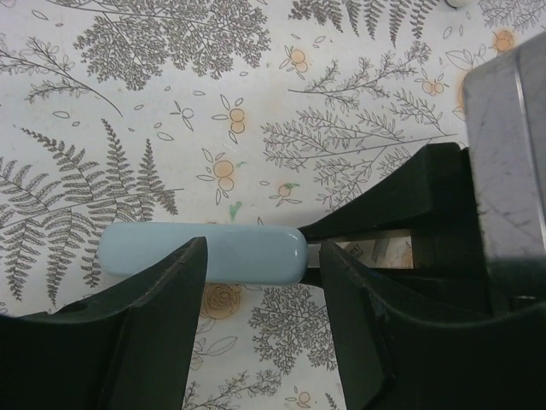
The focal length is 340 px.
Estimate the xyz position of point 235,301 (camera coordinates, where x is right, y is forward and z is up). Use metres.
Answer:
(-0.020, 0.215, -0.060)

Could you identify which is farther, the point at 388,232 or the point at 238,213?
the point at 238,213

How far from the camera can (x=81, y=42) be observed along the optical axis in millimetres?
198

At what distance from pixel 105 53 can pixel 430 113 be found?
0.230 m

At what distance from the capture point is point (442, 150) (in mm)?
101

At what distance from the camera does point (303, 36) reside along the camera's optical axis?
0.231 metres

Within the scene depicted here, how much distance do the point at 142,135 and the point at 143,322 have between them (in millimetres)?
154

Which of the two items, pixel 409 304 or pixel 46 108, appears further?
pixel 46 108

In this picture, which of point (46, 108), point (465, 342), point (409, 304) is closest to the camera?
point (465, 342)

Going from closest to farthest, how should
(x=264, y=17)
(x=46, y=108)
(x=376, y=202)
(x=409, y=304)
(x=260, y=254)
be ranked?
(x=409, y=304), (x=376, y=202), (x=260, y=254), (x=46, y=108), (x=264, y=17)

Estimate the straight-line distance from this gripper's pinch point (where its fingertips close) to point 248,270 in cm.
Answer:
1.9

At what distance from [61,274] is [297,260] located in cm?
13.7

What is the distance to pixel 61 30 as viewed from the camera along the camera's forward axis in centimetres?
19.6

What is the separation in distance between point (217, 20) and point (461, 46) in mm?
193

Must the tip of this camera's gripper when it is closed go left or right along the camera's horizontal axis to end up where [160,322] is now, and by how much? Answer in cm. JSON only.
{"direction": "left", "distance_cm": 2.7}

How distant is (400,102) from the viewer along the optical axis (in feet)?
0.813

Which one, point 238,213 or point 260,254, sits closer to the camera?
point 260,254

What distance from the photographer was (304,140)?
22.9 cm

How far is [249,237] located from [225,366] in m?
0.101

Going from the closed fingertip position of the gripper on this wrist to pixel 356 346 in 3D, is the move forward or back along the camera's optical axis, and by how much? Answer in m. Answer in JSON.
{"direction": "back", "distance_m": 0.055}

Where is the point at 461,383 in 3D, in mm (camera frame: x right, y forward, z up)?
(30, 50, -27)

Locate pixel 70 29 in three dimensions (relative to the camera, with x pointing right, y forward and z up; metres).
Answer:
(-0.117, 0.197, 0.106)

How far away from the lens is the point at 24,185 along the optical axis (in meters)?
0.189

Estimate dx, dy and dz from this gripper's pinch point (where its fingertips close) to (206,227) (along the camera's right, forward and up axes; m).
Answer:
(-0.028, 0.015, 0.008)

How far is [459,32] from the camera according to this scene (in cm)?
26.2

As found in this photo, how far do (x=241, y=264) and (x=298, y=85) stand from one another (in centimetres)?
13.4

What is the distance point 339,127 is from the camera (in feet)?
0.773
